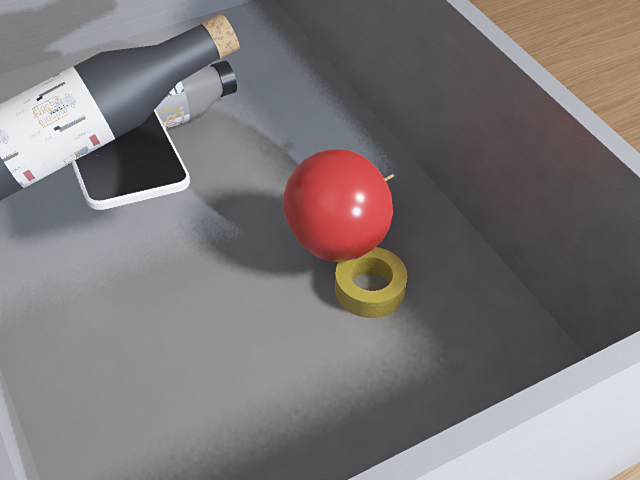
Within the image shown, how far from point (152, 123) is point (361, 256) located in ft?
0.634

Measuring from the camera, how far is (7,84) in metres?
0.809

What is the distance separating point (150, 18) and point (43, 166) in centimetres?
28.9

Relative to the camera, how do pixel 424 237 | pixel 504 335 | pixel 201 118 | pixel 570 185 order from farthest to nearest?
1. pixel 201 118
2. pixel 424 237
3. pixel 504 335
4. pixel 570 185

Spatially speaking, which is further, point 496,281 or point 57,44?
point 57,44

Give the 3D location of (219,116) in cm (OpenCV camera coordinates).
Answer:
(-9.1, -11.2, 78.6)

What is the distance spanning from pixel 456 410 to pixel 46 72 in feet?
1.642

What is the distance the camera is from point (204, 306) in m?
0.648

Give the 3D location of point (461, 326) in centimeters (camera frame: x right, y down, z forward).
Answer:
(10.4, 6.4, 64.1)

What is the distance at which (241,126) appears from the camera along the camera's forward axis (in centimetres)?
77.8

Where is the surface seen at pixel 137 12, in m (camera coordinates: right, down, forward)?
(-0.177, -0.221, 0.846)

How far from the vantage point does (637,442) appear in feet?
1.762

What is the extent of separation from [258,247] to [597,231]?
0.852 feet

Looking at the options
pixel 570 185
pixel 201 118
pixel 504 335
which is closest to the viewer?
pixel 570 185

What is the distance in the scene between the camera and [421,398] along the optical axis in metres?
0.601

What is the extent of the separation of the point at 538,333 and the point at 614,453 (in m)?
0.128

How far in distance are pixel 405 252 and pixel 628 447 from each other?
22.8 cm

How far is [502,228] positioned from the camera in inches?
26.22

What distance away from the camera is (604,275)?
573mm

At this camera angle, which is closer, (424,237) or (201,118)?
(424,237)

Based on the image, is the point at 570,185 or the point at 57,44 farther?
the point at 57,44

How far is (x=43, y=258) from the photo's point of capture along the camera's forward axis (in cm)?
67.5

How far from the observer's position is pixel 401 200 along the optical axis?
0.723m
